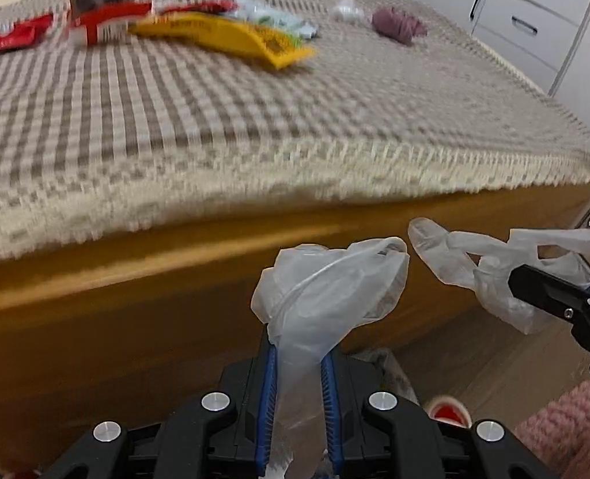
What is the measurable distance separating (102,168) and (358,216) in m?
0.14

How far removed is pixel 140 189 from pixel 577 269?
21.7cm

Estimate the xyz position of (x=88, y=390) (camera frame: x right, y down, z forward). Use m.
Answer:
(-0.139, 0.101, 0.194)

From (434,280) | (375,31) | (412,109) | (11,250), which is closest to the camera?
(11,250)

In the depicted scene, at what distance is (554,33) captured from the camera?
0.83m

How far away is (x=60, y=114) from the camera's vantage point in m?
0.17

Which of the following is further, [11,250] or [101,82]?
[101,82]

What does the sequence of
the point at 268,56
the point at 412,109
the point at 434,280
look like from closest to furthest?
the point at 268,56
the point at 412,109
the point at 434,280

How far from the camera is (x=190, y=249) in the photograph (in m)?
0.17

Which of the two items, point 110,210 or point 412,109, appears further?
point 412,109

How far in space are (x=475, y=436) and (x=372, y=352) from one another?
0.35m

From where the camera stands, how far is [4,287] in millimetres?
123

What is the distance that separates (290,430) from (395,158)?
169mm

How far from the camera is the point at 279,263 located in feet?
0.37

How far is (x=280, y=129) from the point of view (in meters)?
0.19

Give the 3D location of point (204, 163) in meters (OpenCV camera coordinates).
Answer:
(-0.043, -0.036, 0.164)

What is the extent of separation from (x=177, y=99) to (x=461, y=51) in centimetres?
68.5

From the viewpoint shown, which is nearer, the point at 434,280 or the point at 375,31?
the point at 434,280

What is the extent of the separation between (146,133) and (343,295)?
0.419 feet

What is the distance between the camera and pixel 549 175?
315 millimetres

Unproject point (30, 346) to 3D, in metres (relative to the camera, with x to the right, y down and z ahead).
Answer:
(-0.137, 0.054, 0.140)

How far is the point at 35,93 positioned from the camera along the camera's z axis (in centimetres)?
17.5

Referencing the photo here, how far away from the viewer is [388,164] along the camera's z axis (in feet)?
0.68
